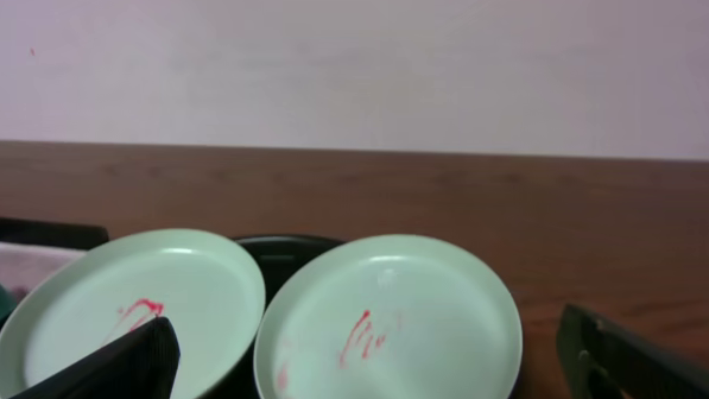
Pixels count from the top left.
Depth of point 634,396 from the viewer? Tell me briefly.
The range from the camera to point 634,396 is 0.069 m.
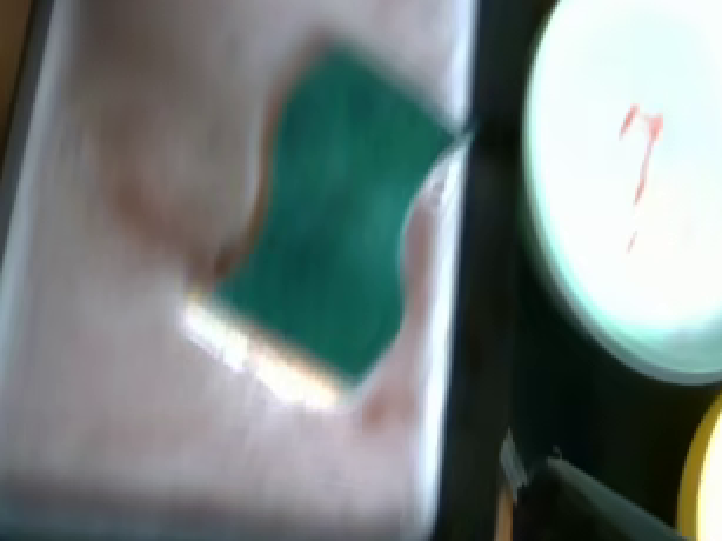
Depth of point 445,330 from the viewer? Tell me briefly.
The range from the camera to point 445,330 is 0.311 m.
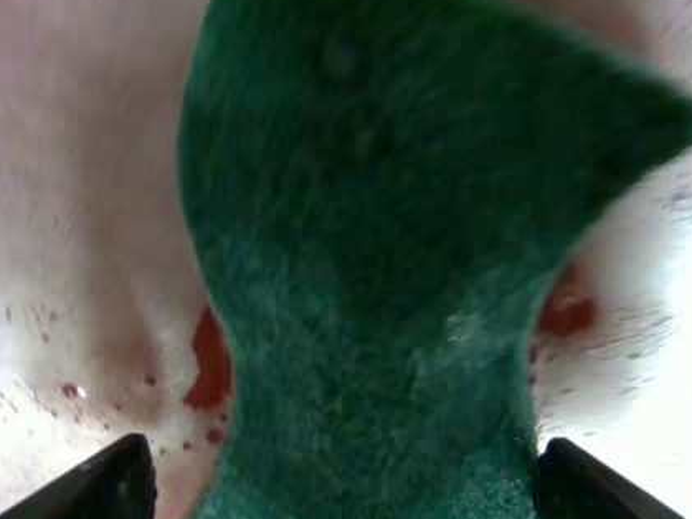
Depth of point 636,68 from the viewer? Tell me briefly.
The range from the camera to point 636,68 is 0.086 m.
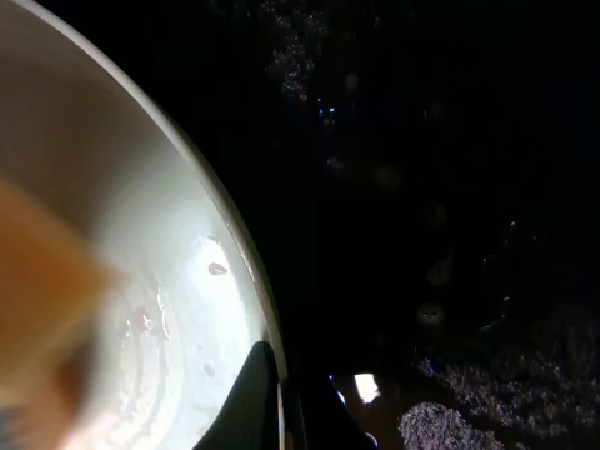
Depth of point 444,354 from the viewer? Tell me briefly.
The range from the camera to point 444,354 is 0.093 m.
